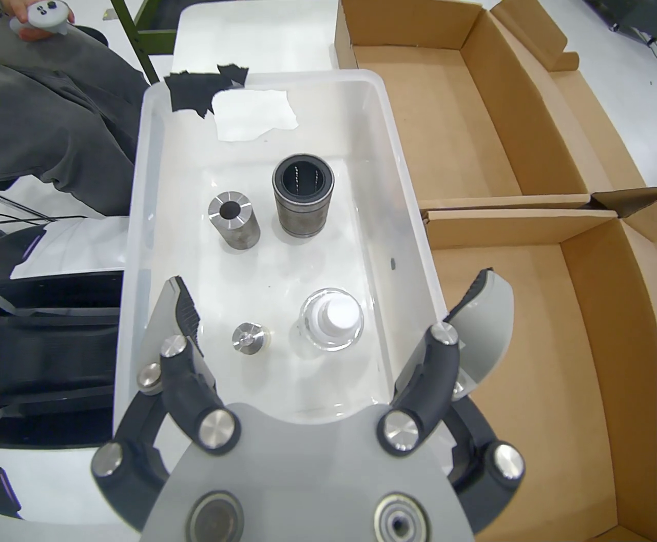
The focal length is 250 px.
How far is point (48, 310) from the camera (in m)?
0.497
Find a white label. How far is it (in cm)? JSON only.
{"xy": [254, 115], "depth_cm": 22.7}
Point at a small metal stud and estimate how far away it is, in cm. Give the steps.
Pixel: (248, 337)
Opposite edges: (248, 354), (253, 323)
Size in the image = sqrt((253 - 248)**2 + (354 - 323)**2) = 31 px
Physical size ~ 2.3 cm
Distance from the camera = focal length * physical size / size in the image = 250 * 2.3 / 31 = 18.5 cm
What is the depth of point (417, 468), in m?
0.051
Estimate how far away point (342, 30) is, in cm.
30.1
